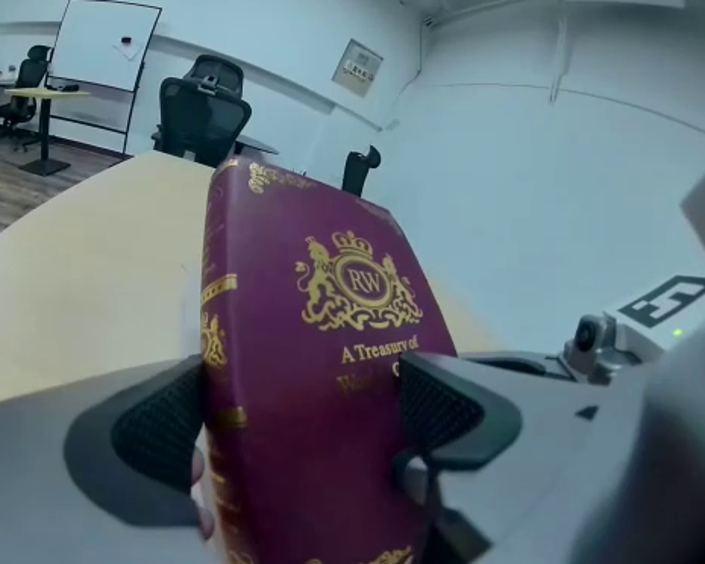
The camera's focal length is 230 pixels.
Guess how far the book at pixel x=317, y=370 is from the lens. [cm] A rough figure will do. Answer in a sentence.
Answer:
Along the camera's viewing axis, the book at pixel x=317, y=370 is 8 cm out.
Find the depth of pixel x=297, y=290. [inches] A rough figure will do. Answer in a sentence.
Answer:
Measured from the camera, pixel x=297, y=290 is 3 in away.
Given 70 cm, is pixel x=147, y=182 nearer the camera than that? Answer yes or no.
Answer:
yes
